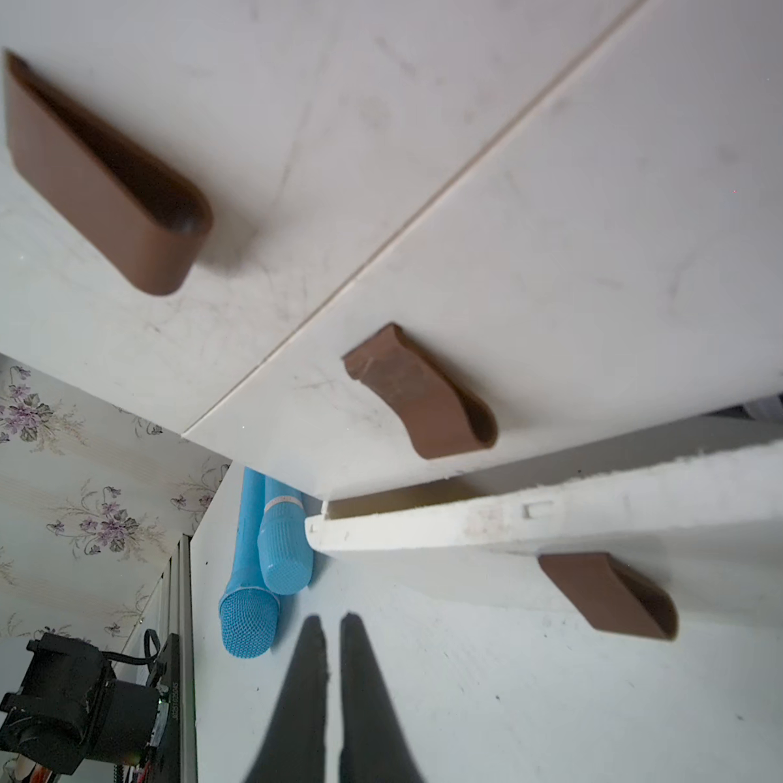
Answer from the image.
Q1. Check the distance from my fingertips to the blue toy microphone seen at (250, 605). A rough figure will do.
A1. 0.27 metres.

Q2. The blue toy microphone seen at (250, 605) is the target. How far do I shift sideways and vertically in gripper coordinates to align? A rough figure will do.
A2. Left 0.06 metres and down 0.20 metres.

